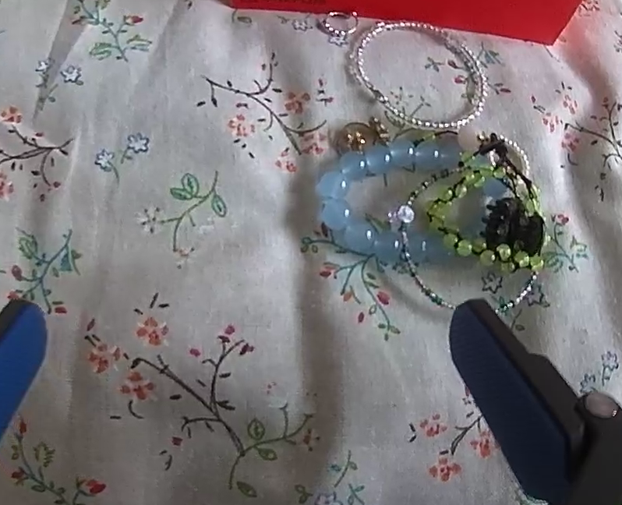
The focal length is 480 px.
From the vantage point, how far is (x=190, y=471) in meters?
0.15

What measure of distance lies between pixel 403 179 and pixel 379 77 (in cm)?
4.9

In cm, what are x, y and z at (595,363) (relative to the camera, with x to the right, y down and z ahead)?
(11.7, 5.0, 16.9)

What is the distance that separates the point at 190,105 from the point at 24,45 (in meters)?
0.09

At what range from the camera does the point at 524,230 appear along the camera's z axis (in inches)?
6.85

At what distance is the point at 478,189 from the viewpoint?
7.67 inches

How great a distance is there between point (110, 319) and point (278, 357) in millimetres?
61

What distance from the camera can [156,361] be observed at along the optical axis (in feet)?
0.51

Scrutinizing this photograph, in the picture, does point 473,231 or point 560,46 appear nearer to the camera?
point 473,231

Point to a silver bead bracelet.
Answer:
[420, 77]

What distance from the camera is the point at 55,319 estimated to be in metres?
0.16

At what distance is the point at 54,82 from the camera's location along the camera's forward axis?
180mm

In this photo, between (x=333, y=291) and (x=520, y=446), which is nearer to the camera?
(x=520, y=446)

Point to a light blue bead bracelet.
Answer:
[342,202]

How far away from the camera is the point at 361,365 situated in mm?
165

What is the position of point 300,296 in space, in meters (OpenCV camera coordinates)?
(-0.004, 0.016, 0.173)

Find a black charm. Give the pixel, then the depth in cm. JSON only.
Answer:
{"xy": [489, 225], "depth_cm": 17.8}

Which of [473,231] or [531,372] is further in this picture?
[473,231]

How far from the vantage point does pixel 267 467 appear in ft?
0.50

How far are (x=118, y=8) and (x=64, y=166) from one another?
8.7cm
